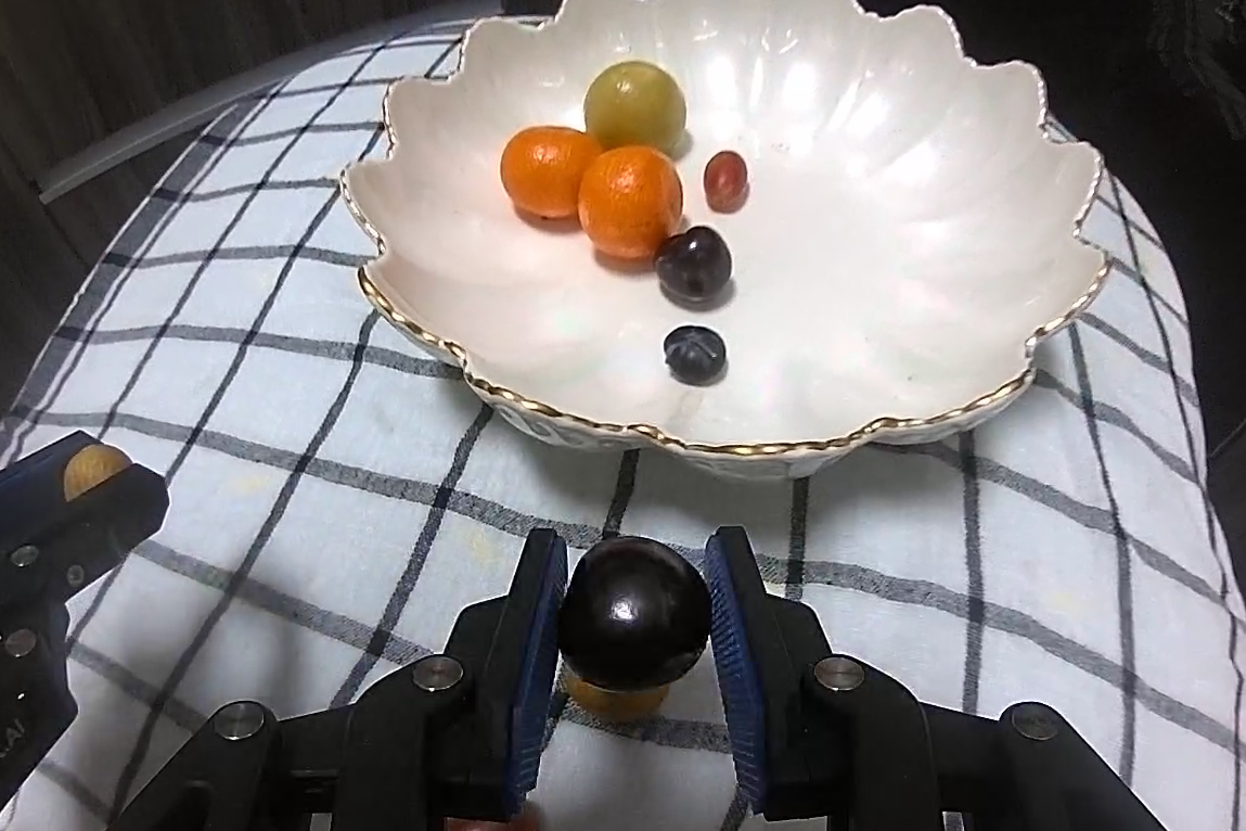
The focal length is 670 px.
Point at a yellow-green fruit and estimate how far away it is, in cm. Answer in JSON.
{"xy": [633, 102], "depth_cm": 27.9}
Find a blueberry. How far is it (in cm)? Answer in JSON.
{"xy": [693, 264], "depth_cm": 23.8}
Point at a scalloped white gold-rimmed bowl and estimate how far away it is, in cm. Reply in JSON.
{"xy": [904, 240], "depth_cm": 26.7}
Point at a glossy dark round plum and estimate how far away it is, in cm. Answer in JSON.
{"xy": [633, 616], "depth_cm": 10.5}
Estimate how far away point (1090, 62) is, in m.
0.40
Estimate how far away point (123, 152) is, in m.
0.55
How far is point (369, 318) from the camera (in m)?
0.27
